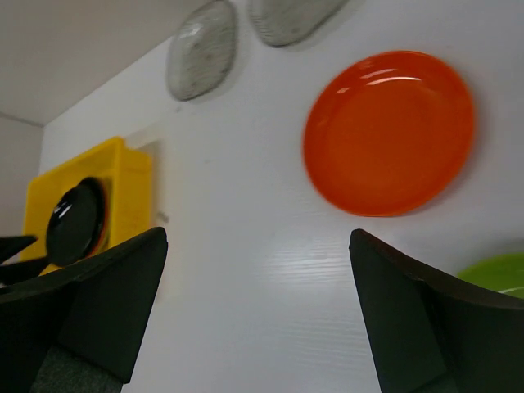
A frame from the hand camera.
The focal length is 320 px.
Of the right or left border of the picture, which does the green plate seen at (499, 273) sit nearer to?
(1) right
(2) left
1
If the orange plate seen at (388, 135) were pushed a little toward the right edge of the frame, would it get farther from the centre?
(1) no
(2) yes
2
To keep the part of the yellow plastic bin seen at (123, 168) in view, which half of the photo should you cover, the left or right?
(1) right
(2) left
1
